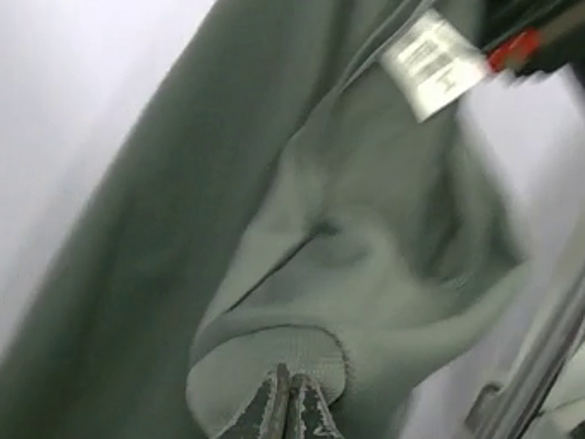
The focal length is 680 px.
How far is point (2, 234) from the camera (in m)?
0.569
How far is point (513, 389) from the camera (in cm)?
73.2
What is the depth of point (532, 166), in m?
0.668
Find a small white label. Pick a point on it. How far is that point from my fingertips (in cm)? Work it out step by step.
Where the fingertips would meet: pixel (292, 389), depth ≈ 14.9 cm
Small white label: pixel (434, 64), depth ≈ 24.0 cm
Forward = object depth - fingertip depth = 24.0 - 14.9 = 9.1 cm
Right of the fingertips ≈ 4.7 cm
Down from the fingertips ≈ -10.5 cm
Straight-line distance = √(forward² + right² + down²) = √(9.1² + 4.7² + (-10.5)²) = 14.7 cm
